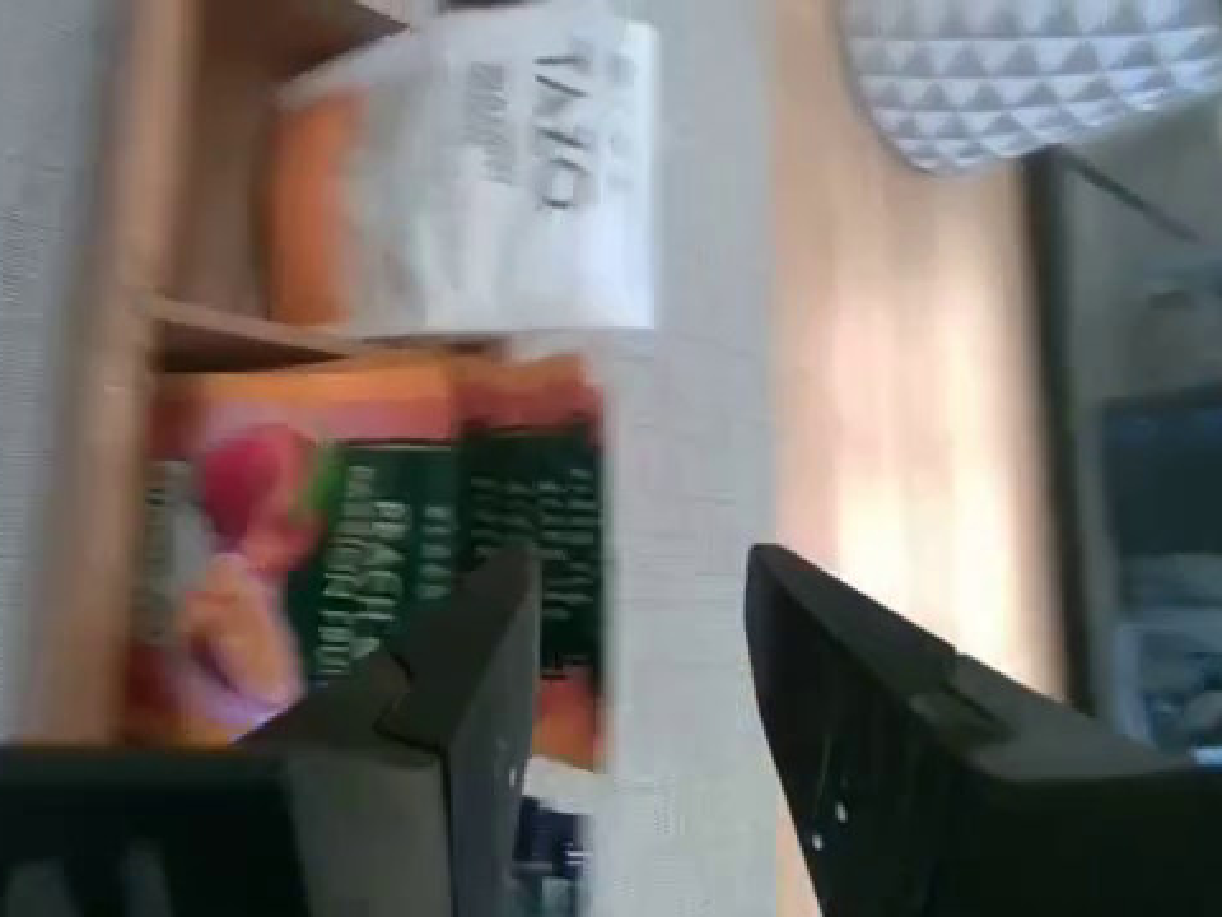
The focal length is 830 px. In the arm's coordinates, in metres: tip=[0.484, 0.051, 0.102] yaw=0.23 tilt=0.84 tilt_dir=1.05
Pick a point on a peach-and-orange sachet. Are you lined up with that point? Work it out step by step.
Peach-and-orange sachet: at (370, 559)
Spot straight below the gripper: (332, 615)
Offset right in the picture ~ -0.019 m (measured parallel to the ground, though from here the point appears right of the landing spot)
Offset up in the picture ~ 0.007 m
Picture right, in the arm's axes = (cos(yaw), sin(yaw)) = (cos(0.23), sin(0.23)) = (0.974, 0.228)
Picture up, in the arm's axes = (-sin(yaw), cos(yaw)) = (-0.228, 0.974)
Move = offset right * picture right + offset up * picture up = -0.019 * (0.974, 0.228) + 0.007 * (-0.228, 0.974) = (-0.020, 0.002) m
Target = tip + move = (0.484, 0.051) + (-0.020, 0.002) = (0.464, 0.053) m
Distance to move = sqrt((-0.020)**2 + 0.002**2) = 0.02010 m
Lined up (within 0.02 m)? 0.02010 >= 0.02, so no
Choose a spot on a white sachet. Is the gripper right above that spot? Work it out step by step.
White sachet: at (520, 184)
Spot straight below the gripper: (332, 615)
Offset right in the picture ~ 0.010 m
Offset up in the picture ~ 0.086 m
Picture right, in the arm's axes = (cos(yaw), sin(yaw)) = (cos(0.23), sin(0.23)) = (0.974, 0.228)
Picture up, in the arm's axes = (-sin(yaw), cos(yaw)) = (-0.228, 0.974)
Move = offset right * picture right + offset up * picture up = 0.010 * (0.974, 0.228) + 0.086 * (-0.228, 0.974) = (-0.010, 0.086) m
Target = tip + move = (0.484, 0.051) + (-0.010, 0.086) = (0.474, 0.137) m
Distance to move = sqrt((-0.010)**2 + 0.086**2) = 0.087 m
Lined up (within 0.02 m)? 0.087 >= 0.02, so no
